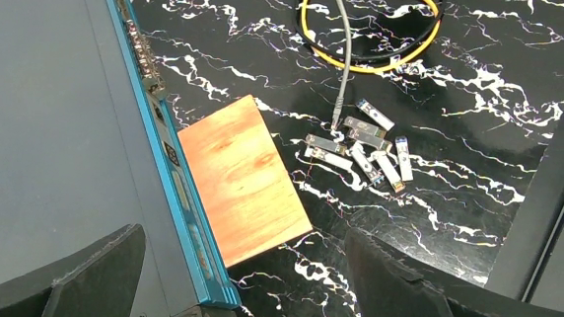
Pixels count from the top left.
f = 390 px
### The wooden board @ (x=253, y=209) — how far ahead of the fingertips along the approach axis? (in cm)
23.6

